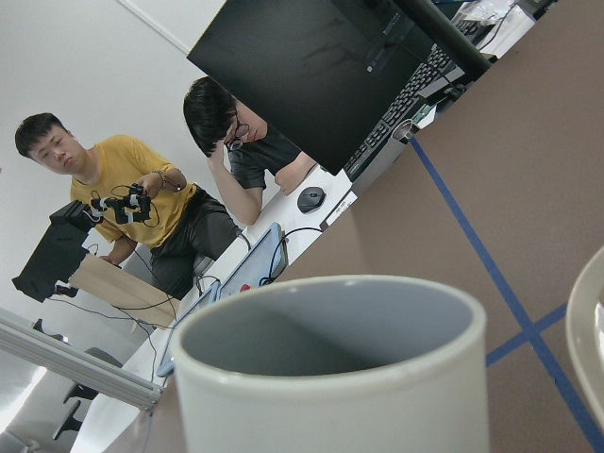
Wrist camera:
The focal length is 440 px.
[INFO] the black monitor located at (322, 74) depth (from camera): 71.7 centimetres.
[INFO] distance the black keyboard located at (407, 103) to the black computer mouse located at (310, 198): 33.9 centimetres.
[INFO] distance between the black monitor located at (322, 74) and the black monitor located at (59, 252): 123.6 centimetres.
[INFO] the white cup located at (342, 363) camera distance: 15.5 centimetres.
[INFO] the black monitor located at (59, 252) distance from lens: 151.6 centimetres.
